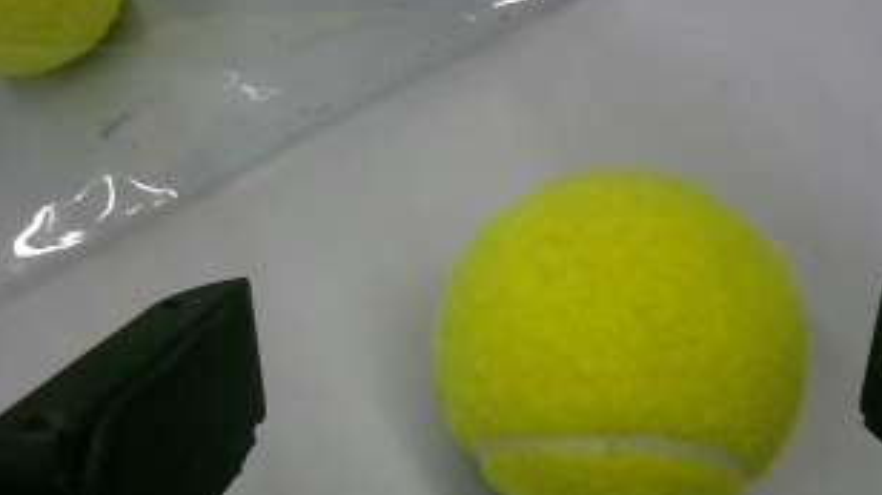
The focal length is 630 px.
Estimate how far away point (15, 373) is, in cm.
16.0
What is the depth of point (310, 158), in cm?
17.5
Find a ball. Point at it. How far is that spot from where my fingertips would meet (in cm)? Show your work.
Where the fingertips would meet: at (557, 299), depth ≈ 11.2 cm
Ball: at (625, 341), depth ≈ 8.8 cm
Ahead = object depth - fingertip depth = 8.8 - 11.2 = -2.4 cm
Right of the fingertips ≈ 0.8 cm
Down from the fingertips ≈ 0.5 cm
Distance = √(ahead² + right² + down²) = √((-2.4)² + 0.8² + 0.5²) = 2.6 cm
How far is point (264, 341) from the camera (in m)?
0.158
